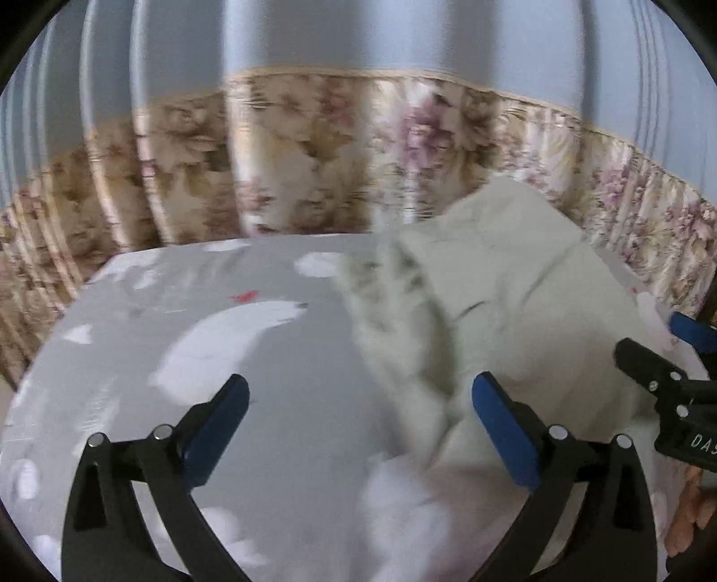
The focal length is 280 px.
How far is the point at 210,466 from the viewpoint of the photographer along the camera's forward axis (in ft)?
0.220

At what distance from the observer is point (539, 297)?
176 millimetres

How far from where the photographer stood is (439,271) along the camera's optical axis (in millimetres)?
211

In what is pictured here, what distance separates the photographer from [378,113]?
1.238 ft

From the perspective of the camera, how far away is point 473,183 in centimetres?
48.1

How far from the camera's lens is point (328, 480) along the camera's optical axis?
15.1 centimetres

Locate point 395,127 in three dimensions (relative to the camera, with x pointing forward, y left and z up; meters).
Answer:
(0.377, -0.057, 0.263)

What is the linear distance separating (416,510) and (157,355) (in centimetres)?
26.9

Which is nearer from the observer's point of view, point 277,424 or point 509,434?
point 509,434

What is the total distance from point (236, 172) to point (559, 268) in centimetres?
41.6

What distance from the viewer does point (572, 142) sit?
0.320 m

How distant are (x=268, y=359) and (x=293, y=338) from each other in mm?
31

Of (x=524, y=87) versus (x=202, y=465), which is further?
(x=524, y=87)

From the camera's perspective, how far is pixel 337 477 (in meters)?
0.153

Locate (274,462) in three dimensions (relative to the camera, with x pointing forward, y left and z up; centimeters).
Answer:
(15.9, 5.8, -11.7)

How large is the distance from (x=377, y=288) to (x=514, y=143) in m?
0.405

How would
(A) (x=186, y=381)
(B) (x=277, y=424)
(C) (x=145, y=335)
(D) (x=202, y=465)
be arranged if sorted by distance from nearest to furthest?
1. (D) (x=202, y=465)
2. (B) (x=277, y=424)
3. (A) (x=186, y=381)
4. (C) (x=145, y=335)

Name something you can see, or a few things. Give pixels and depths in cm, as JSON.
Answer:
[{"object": "grey polar-bear bedsheet", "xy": [269, 367], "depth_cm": 22.2}, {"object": "pale green garment", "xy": [516, 323], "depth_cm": 17.0}]
